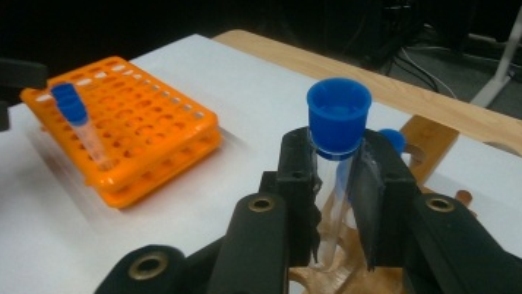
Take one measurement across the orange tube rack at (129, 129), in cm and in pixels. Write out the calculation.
Real span ≈ 12.6 cm
Edge pixels: (70, 157), (165, 84)
Apparent span = √((165 - 70)² + (157 - 84)²) = 120 px
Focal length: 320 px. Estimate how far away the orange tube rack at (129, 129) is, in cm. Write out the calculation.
Distance from the camera = focal length × real span / apparent span = 320 × 12.6 / 120 = 33.6 cm
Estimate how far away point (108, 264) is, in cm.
25.5
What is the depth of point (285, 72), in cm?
48.3
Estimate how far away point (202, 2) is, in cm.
131.3
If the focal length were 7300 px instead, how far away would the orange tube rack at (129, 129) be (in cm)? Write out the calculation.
Distance from the camera = focal length × real span / apparent span = 7300 × 12.6 / 120 = 766.5 cm
